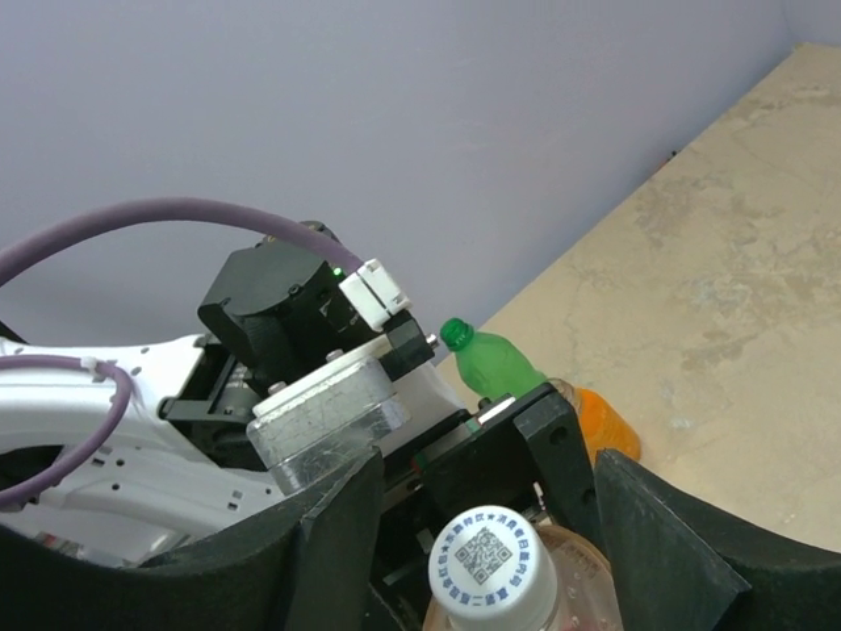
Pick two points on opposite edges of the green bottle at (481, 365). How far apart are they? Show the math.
Physical span ≈ 5.7 cm
Opposite edges: (465, 382), (506, 341)
Span in pixels = √((506 − 465)² + (382 − 341)²) = 58 px
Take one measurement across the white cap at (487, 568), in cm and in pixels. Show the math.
Physical span ≈ 3.1 cm
Opposite edges: (429, 568), (553, 568)
Span in pixels = 553 − 429 = 124 px
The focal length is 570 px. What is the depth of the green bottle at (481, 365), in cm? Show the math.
Distance from the camera = focal length × physical span / span in pixels = 570 × 5.7 / 58 = 56.0 cm
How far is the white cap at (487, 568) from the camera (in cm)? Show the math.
Distance from the camera = focal length × physical span / span in pixels = 570 × 3.1 / 124 = 14.2 cm
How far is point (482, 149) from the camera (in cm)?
70.2
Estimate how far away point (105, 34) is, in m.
0.531
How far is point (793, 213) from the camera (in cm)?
58.7
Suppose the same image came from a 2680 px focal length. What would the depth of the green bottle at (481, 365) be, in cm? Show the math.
Distance from the camera = focal length × physical span / span in pixels = 2680 × 5.7 / 58 = 263.4 cm
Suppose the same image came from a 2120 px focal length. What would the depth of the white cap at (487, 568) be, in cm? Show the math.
Distance from the camera = focal length × physical span / span in pixels = 2120 × 3.1 / 124 = 53.0 cm
